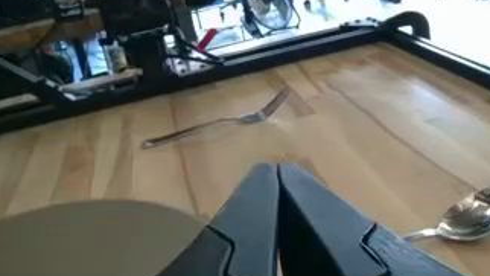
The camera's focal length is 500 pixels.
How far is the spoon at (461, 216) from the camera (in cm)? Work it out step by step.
Actual size ≈ 2.7 cm
Opposite edges: (454, 204), (475, 239)
Size in pixels = √((475 − 454)² + (239 − 204)²) = 41 px
Depth = focal length × actual size ÷ size in pixels = 500 × 2.7 ÷ 41 = 32.9 cm
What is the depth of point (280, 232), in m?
0.09
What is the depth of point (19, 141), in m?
0.69
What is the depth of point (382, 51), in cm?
75.2
